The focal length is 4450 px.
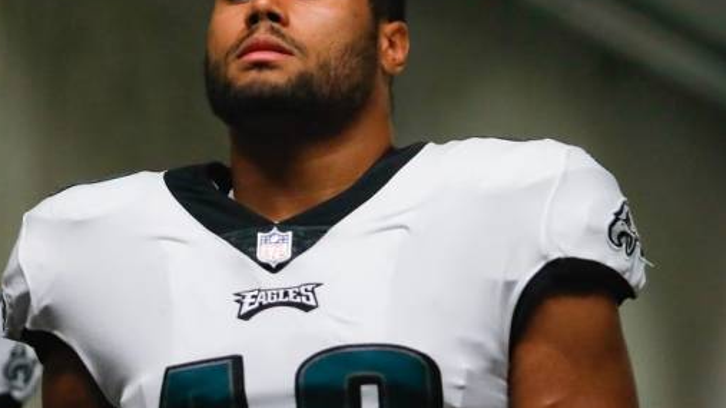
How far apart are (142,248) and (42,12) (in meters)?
3.75

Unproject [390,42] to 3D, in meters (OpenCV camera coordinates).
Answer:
(0.03, -0.15, 4.17)

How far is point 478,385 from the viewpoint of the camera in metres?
3.59

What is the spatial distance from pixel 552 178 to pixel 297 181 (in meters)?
0.35

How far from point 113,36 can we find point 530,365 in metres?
4.38

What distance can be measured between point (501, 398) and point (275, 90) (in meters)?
0.43

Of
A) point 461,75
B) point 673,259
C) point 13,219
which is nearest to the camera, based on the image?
point 13,219

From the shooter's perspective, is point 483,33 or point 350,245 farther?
point 483,33

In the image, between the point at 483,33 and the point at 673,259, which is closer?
the point at 483,33

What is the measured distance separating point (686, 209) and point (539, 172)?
973 centimetres

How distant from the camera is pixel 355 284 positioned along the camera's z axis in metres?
3.67

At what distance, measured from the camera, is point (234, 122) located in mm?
3970

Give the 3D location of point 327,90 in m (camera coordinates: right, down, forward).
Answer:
(-0.03, -0.10, 3.94)

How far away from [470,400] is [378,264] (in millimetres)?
175

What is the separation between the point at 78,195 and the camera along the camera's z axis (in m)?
4.01

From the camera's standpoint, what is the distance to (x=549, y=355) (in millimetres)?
3582

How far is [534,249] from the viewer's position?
11.8 feet

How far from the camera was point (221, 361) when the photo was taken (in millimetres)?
3658

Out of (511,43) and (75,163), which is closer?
(75,163)

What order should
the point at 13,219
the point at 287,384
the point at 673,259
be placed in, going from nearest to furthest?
the point at 287,384, the point at 13,219, the point at 673,259

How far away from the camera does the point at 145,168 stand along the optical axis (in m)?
8.11

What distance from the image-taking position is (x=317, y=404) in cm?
358

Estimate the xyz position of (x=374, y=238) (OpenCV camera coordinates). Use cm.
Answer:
(1, 3, 374)
